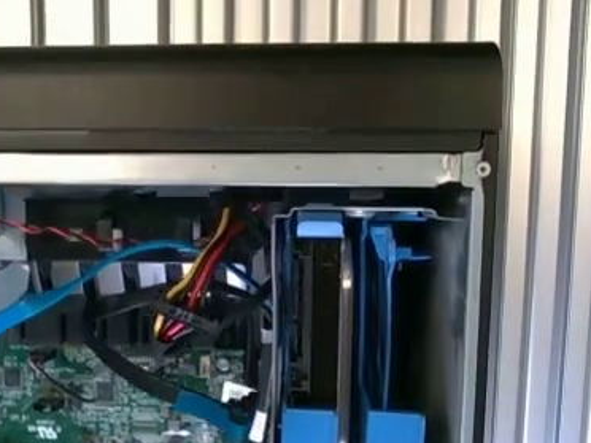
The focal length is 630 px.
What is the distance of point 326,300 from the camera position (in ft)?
0.768

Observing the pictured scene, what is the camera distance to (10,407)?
1.225 feet

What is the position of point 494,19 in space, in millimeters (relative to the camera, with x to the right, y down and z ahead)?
(117, -118, 382)

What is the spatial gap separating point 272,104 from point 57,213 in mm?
129

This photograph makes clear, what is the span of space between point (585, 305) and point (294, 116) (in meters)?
0.267

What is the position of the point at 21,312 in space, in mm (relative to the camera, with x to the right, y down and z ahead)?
(-111, 37, 245)

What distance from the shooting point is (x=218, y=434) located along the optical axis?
1.227 feet

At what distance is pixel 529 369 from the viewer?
0.393 meters

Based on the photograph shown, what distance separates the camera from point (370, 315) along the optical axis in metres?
0.261

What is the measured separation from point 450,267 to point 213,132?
10.9 centimetres

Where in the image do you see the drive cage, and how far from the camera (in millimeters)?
(451, 350), 246 millimeters

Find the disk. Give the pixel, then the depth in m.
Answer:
(316, 332), 0.235 m

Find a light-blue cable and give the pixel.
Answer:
[56,299]

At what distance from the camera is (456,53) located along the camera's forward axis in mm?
215

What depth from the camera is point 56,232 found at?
0.283 metres

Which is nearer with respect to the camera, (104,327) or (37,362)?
(104,327)

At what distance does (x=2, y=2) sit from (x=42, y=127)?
0.219 metres

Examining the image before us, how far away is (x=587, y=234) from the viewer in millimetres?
388

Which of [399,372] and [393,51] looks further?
[399,372]

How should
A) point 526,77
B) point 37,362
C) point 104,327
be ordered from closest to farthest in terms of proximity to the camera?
point 104,327, point 37,362, point 526,77
